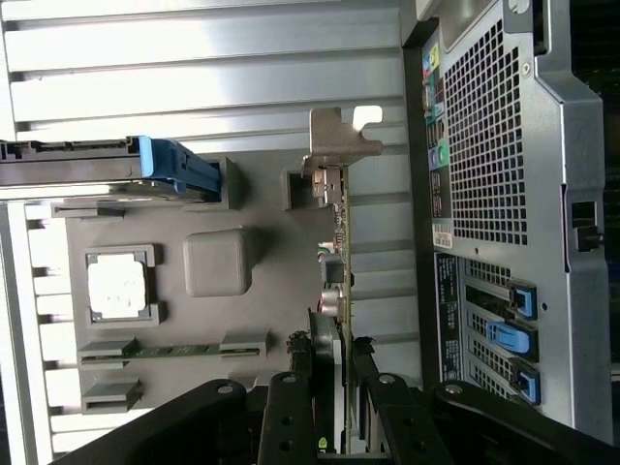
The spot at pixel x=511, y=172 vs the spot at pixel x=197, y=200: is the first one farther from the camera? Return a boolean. false
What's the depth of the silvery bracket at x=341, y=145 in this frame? It's about 0.125 meters away.
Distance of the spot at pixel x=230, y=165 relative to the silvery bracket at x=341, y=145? It comes to 0.174 meters.
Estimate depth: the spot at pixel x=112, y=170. It's 0.158 meters away.
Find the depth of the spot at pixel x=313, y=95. Estimated at 0.311 meters.
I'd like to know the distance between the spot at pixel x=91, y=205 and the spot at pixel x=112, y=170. Roughly 0.130 meters in a straight line.
